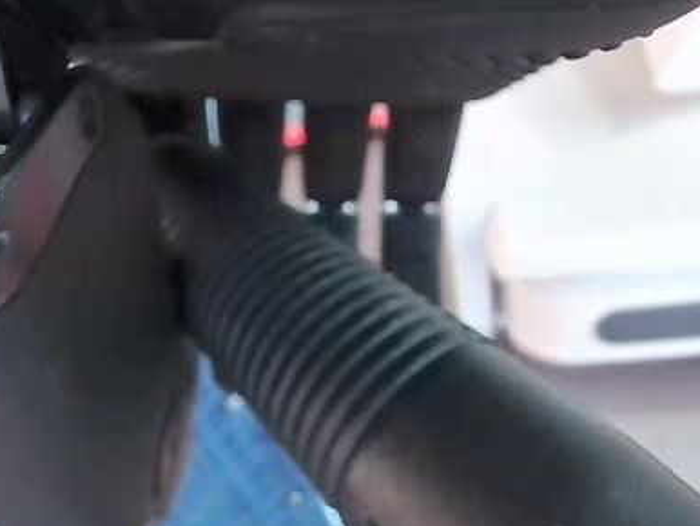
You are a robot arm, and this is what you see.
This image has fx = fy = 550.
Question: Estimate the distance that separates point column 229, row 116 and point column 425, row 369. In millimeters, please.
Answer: About 60 mm

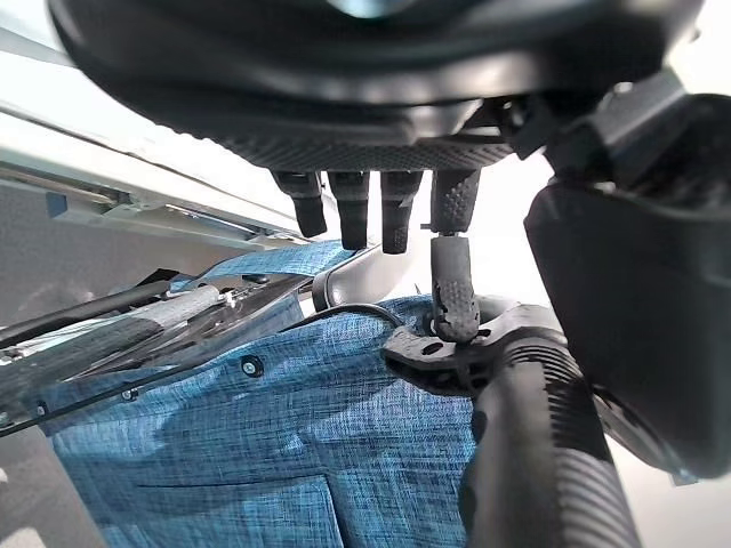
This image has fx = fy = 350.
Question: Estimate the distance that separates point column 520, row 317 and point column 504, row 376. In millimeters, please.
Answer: About 38 mm

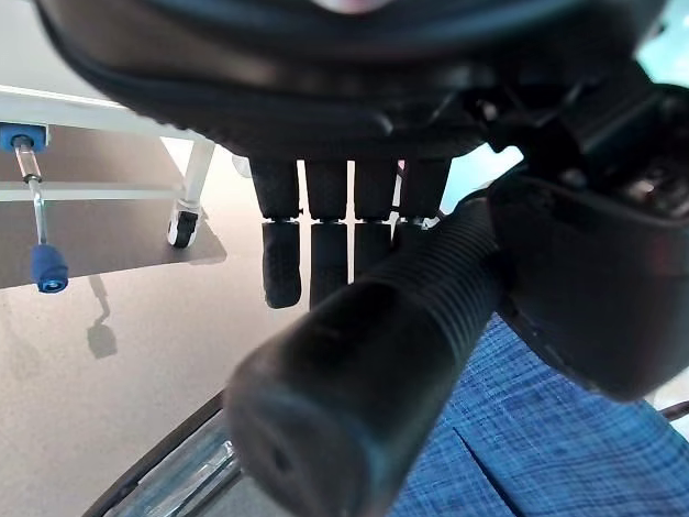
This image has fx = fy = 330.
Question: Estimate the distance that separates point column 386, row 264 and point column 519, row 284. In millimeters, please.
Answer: About 25 mm

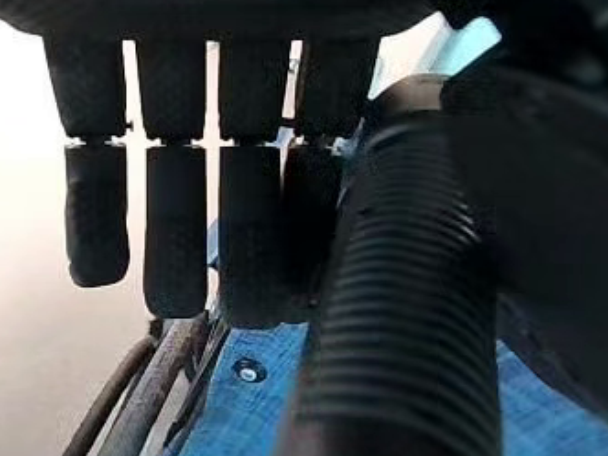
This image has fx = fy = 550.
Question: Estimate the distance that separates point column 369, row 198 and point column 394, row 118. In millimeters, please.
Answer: About 18 mm

